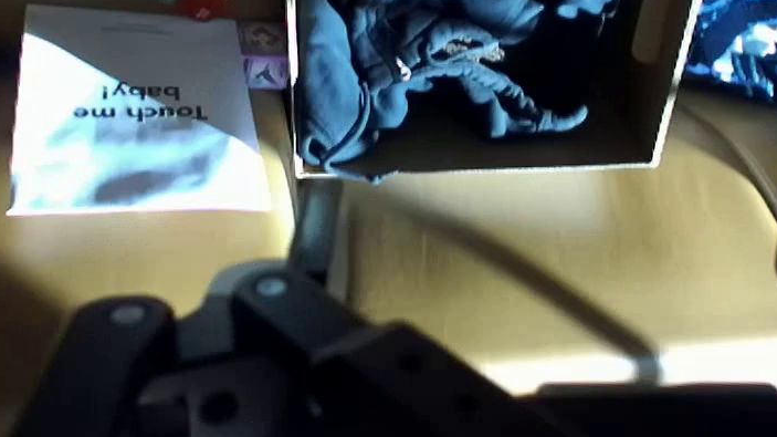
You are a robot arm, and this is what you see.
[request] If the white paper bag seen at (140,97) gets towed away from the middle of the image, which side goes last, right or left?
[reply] Right.
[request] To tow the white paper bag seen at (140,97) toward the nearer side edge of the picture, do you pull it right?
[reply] No.
